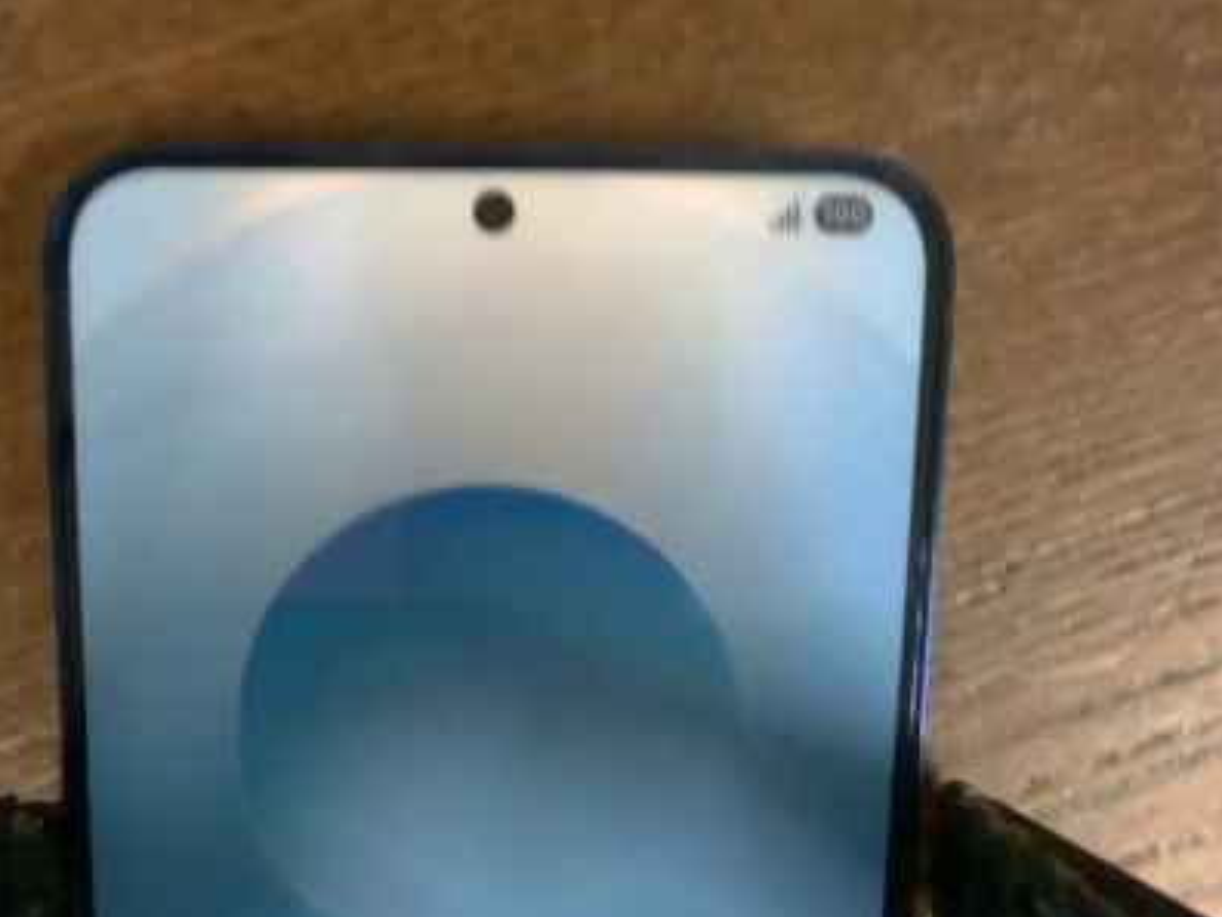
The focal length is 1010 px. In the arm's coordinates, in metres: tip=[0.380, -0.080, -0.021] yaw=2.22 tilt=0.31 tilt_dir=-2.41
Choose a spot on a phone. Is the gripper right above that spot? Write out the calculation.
Phone: pixel (498, 625)
Where the gripper would land: (503, 857)
Error right in the image ≈ 0.000 m
Error up in the image ≈ 0.024 m
Image right, in the arm's axes = (cos(yaw), sin(yaw)) = (cos(2.22), sin(2.22)) = (-0.605, 0.797)
Image up, in the arm's axes = (-sin(yaw), cos(yaw)) = (-0.797, -0.605)
Move = error right × image right + error up × image up = 0.000 × (-0.605, 0.797) + 0.024 × (-0.797, -0.605) = (-0.019, -0.015) m
New position = tip + move = (0.380, -0.080) + (-0.019, -0.015) = (0.361, -0.095) m
Distance to move = √((-0.019)² + (-0.015)²) = 0.024 m
Lined up (within 0.02 m)? 0.024 ≥ 0.02, so no
